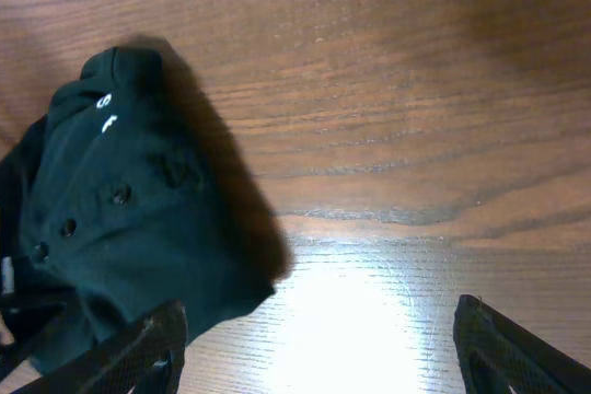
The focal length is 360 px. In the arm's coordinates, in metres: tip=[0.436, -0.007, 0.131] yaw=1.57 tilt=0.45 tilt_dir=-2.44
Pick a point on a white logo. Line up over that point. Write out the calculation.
White logo: pixel (103, 103)
Where the gripper would land: (384, 231)
Gap right in the picture ≈ -0.187 m
Gap up in the picture ≈ 0.083 m
Picture right, in the arm's axes = (cos(yaw), sin(yaw)) = (cos(1.57), sin(1.57)) = (0.001, 1.000)
Picture up, in the arm's axes = (-sin(yaw), cos(yaw)) = (-1.000, 0.001)
Move = gap right × picture right + gap up × picture up = -0.187 × (0.001, 1.000) + 0.083 × (-1.000, 0.001) = (-0.083, -0.187) m
Goal = tip + move = (0.436, -0.007) + (-0.083, -0.187) = (0.353, -0.194) m
Length of the move = √((-0.083)² + (-0.187)²) = 0.205 m
Lined up already (within 0.02 m)? 0.205 ≥ 0.02, so no
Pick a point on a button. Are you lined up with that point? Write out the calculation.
Button: pixel (71, 224)
Where the gripper would land: (384, 231)
Gap right in the picture ≈ -0.207 m
Gap up in the picture ≈ -0.001 m
Picture right, in the arm's axes = (cos(yaw), sin(yaw)) = (cos(1.57), sin(1.57)) = (0.001, 1.000)
Picture up, in the arm's axes = (-sin(yaw), cos(yaw)) = (-1.000, 0.001)
Move = gap right × picture right + gap up × picture up = -0.207 × (0.001, 1.000) + (-0.001) × (-1.000, 0.001) = (0.001, -0.207) m
Goal = tip + move = (0.436, -0.007) + (0.001, -0.207) = (0.437, -0.214) m
Length of the move = √(0.001² + (-0.207)²) = 0.207 m
Lined up (within 0.02 m)? 0.207 ≥ 0.02, so no
